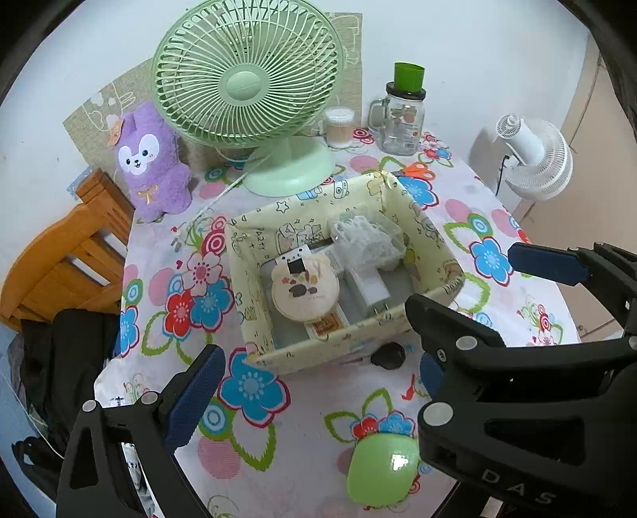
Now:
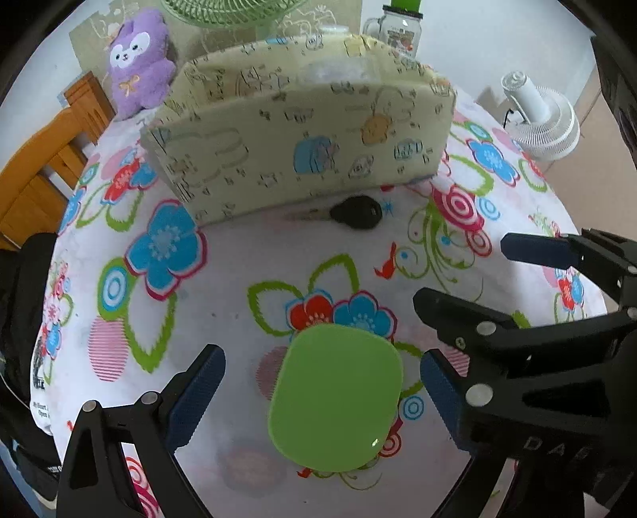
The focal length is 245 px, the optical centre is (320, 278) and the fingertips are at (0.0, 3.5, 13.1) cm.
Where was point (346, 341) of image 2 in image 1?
[387, 441]
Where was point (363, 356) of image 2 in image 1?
[397, 447]
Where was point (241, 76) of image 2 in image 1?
[280, 232]
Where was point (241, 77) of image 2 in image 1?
[279, 233]
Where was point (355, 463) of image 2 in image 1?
[395, 499]
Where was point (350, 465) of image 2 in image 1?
[392, 501]
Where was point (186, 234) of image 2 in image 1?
[269, 382]
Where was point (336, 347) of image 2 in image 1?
[382, 445]
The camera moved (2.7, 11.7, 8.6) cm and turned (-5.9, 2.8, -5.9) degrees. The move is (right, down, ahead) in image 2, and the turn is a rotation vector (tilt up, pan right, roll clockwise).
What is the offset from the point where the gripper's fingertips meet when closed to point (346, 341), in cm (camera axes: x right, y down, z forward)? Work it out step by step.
In image 1: (387, 441)
Lens distortion: too large to triangulate
Depth ≈ 14.1 cm
Right of the camera ≈ 1.5 cm
Down from the camera ≈ 3.8 cm
Offset = (right, down, depth) − fingertips = (1.5, 3.8, 14.1) − (0.0, 3.5, 13.1) = (1.5, 0.3, 1.0) cm
Between the fingers? maybe
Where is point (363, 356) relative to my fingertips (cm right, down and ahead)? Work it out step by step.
In image 1: (397, 447)
Lens distortion: too large to triangulate
Depth ≈ 13.8 cm
Right of the camera ≈ 2.5 cm
Down from the camera ≈ 4.6 cm
Offset = (right, down, depth) − fingertips = (2.5, 4.6, 13.8) − (0.0, 3.5, 13.1) = (2.5, 1.1, 0.7) cm
Between the fingers? maybe
